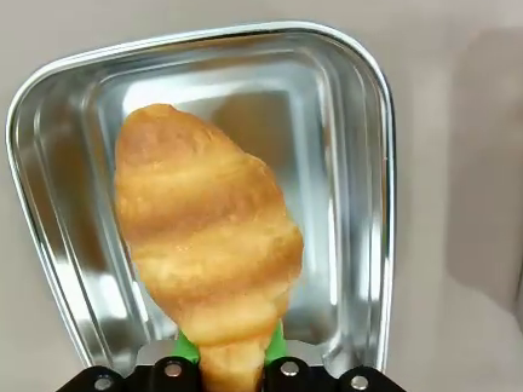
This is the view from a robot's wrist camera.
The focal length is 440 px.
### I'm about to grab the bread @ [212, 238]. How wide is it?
0.041 m.

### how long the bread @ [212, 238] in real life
0.071 m.

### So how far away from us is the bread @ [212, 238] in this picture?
0.105 m.

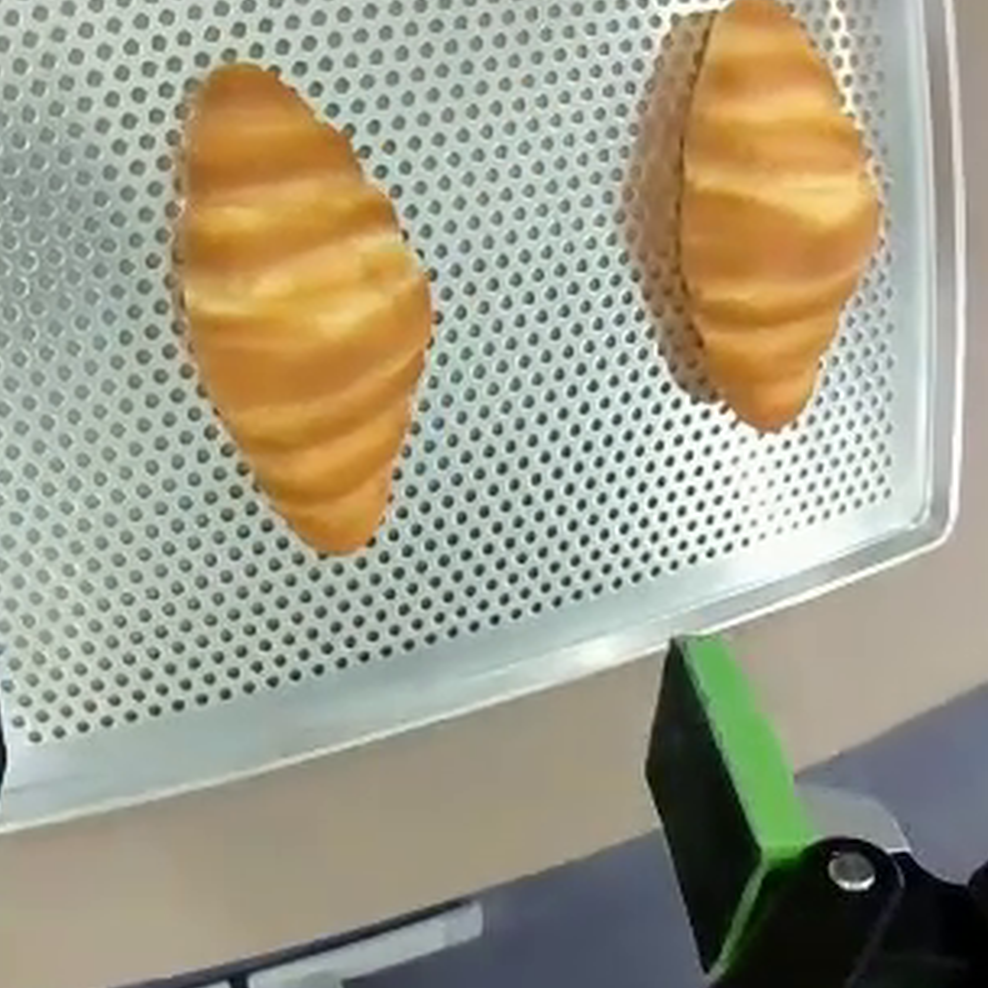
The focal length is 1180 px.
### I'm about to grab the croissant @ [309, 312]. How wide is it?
0.066 m.

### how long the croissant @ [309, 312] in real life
0.129 m.

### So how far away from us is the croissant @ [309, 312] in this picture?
0.312 m.

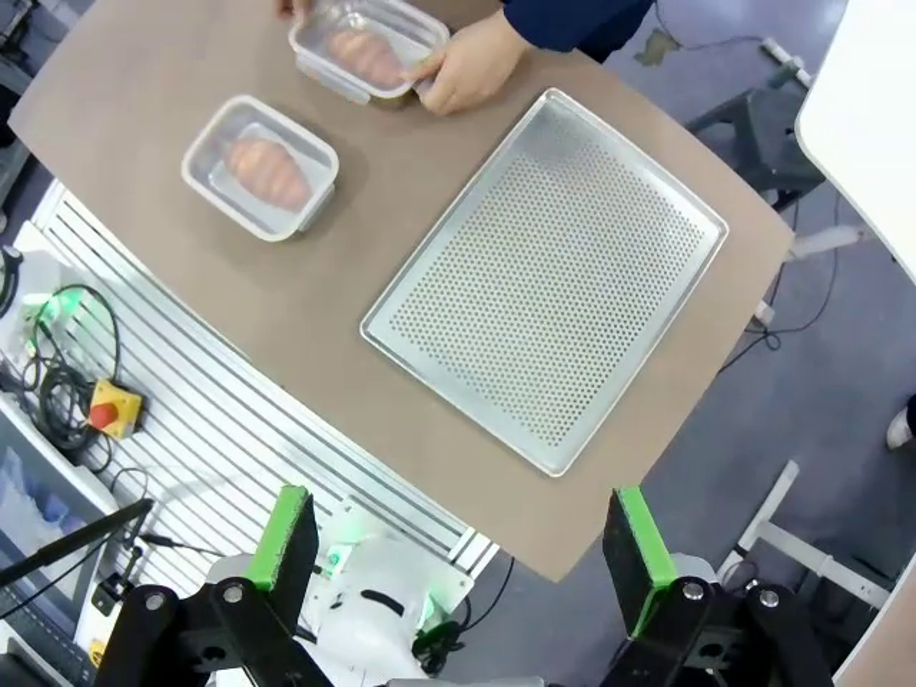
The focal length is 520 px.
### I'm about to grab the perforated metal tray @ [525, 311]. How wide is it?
0.307 m.

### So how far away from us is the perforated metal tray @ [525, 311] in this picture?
0.625 m.

